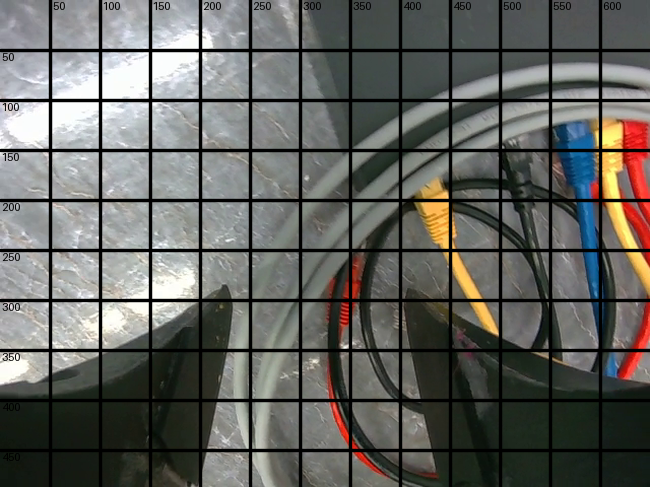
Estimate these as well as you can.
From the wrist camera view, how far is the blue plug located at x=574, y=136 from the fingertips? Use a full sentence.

The Euclidean distance from the gripper fingertips to the blue plug located at x=574, y=136 is 13.6 cm.

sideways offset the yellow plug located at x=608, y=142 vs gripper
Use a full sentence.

To be in line with the yellow plug located at x=608, y=142, the fingertips should slide 13.3 cm to the right.

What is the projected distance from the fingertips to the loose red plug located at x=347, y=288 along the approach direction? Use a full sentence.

The forward offset of the loose red plug located at x=347, y=288 from the gripper's fingertips along the gripper's pointing direction is 2.3 cm.

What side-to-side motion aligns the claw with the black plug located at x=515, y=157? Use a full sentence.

The arm's lateral step to align the jaws with the black plug located at x=515, y=157 is 8.8 cm to the right.

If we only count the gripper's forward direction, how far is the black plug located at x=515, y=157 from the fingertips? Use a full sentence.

The remaining forward travel before the fingers are even with the black plug located at x=515, y=157 is 6.2 cm.

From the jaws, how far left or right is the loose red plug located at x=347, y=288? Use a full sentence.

The sideways correction needed to align the end effector with the loose red plug located at x=347, y=288 is 1.3 cm to the right.

